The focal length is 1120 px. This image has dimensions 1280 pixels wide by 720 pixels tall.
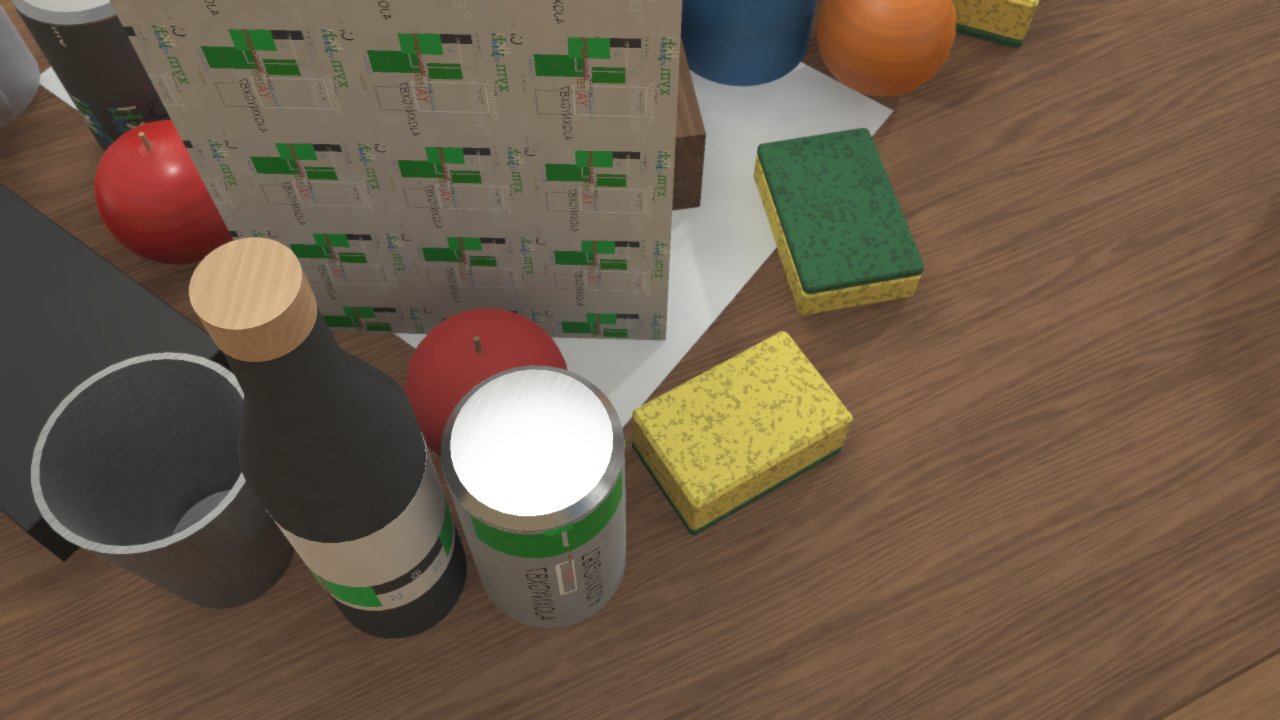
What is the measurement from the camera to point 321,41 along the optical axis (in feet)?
1.289

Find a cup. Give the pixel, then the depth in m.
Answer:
(160, 480), 0.488 m

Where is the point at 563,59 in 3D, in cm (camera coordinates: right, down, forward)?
(-2.7, -10.7, 39.7)

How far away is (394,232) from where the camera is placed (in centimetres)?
48.9

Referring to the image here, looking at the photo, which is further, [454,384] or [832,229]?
[832,229]

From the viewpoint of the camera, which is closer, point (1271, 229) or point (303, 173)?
point (303, 173)

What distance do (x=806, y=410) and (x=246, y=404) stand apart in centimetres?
25.2

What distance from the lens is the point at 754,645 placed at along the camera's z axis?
48.6 cm

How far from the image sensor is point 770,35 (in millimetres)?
618

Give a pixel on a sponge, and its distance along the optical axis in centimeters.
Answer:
(739, 431), 49.9 centimeters

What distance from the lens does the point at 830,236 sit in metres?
0.563

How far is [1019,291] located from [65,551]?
47.5 cm

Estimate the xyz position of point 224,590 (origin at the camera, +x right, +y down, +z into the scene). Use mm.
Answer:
(-173, 96, 467)

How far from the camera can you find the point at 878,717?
1.545ft

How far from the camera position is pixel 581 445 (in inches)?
15.70

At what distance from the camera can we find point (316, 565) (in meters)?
0.414

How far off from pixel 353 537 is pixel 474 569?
124 mm

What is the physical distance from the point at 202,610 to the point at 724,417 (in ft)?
0.805
